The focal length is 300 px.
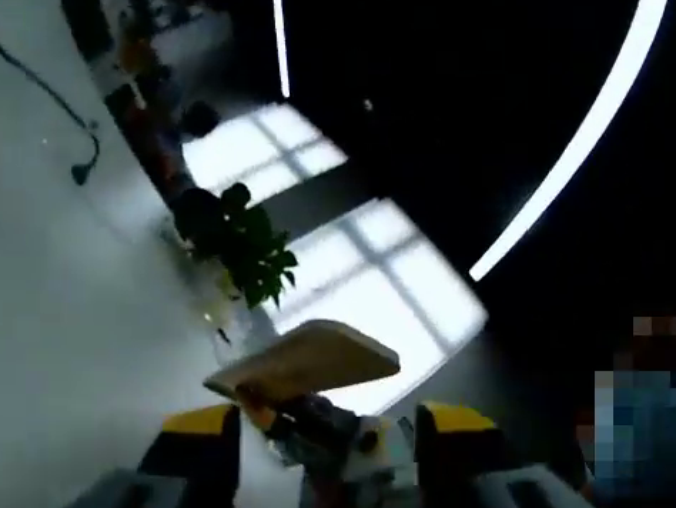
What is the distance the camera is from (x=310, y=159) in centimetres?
338.8

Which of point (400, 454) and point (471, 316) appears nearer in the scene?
point (400, 454)

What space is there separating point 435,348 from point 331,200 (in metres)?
1.804

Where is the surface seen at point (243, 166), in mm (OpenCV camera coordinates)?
(-1095, -1036, 3263)

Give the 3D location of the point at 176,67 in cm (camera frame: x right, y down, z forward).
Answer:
(-233.7, -280.5, 329.5)

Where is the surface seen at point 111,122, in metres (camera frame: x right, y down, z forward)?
(-0.677, -0.419, 0.647)

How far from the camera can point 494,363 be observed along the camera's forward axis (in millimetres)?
2492

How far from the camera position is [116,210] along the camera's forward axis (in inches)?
17.53

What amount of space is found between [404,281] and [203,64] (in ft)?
13.911

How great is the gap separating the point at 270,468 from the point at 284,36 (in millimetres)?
4079

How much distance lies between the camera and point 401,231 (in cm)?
301.2

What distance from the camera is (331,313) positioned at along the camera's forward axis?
2.552m

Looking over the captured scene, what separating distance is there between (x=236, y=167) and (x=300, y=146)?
816mm

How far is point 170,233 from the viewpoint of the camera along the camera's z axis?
3.171ft

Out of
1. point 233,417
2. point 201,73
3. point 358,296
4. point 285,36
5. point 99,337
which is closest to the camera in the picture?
point 233,417

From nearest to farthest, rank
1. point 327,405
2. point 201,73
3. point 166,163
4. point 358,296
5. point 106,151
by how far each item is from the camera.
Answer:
point 327,405 → point 106,151 → point 166,163 → point 358,296 → point 201,73

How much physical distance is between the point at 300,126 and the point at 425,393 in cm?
342.1

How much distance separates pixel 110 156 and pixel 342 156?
313.6 cm

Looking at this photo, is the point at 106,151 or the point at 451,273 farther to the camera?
the point at 451,273

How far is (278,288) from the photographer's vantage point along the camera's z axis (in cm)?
99.3

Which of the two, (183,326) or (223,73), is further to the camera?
(223,73)

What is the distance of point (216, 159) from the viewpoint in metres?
3.299

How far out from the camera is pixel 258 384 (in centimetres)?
21.8
